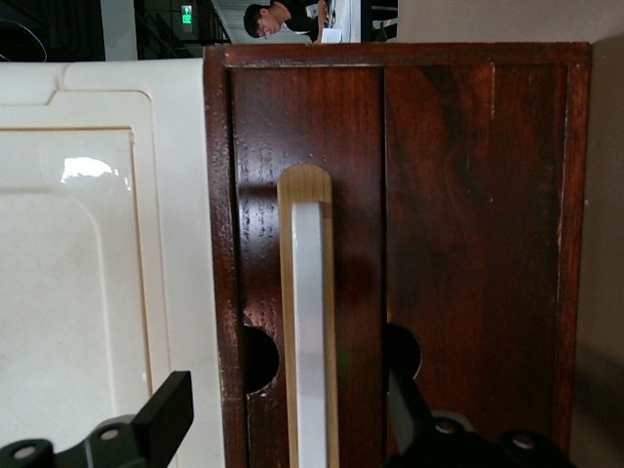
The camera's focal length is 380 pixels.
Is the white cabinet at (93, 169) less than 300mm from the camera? yes
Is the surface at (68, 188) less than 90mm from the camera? no
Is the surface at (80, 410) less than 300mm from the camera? yes
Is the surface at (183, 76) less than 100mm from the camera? no
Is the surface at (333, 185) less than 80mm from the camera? no
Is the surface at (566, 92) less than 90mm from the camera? no
